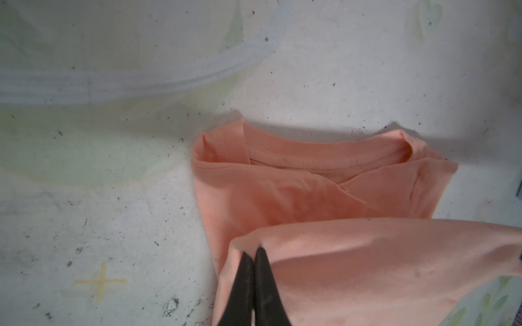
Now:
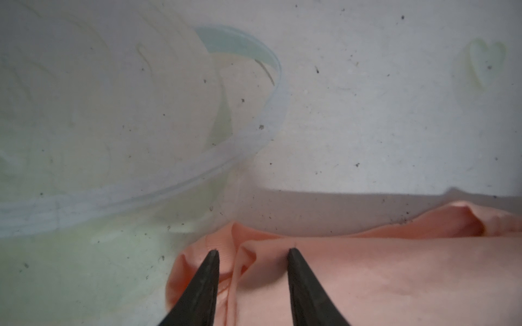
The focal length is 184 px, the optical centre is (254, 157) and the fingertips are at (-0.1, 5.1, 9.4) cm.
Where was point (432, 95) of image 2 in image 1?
[390, 38]
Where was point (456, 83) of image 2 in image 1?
[407, 31]
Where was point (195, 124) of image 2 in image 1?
[213, 26]
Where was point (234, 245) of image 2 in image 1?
[245, 140]
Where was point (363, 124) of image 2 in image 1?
[341, 51]
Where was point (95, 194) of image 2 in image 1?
[123, 75]
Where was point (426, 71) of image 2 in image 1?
[389, 17]
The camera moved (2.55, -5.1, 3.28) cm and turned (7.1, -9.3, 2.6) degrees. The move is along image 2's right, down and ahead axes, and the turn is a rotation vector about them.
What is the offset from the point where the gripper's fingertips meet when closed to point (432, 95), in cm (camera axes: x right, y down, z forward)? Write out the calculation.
Same point in image 1: (390, 38)
Lens distortion: small, but non-square pixels can throw off triangulation
Depth by eye ≈ 13.4 cm
Right of the camera ≈ 13.0 cm
Down from the camera ≈ -4.2 cm
From the fingertips = (right, down, depth) − fingertips = (13.0, -4.2, 13.4) − (-0.1, 5.1, 9.4) = (13.1, -9.3, 4.0) cm
Would the fingertips close on that exact spot? no
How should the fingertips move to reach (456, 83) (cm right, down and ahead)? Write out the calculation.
Same point in image 1: (407, 31)
Lens distortion: small, but non-square pixels can throw off triangulation
Depth by eye ≈ 13.6 cm
Right of the camera ≈ 15.0 cm
Down from the camera ≈ -5.1 cm
From the fingertips = (right, down, depth) − fingertips = (15.0, -5.1, 13.6) − (-0.1, 5.1, 9.4) = (15.1, -10.2, 4.2) cm
Would the fingertips close on that exact spot? no
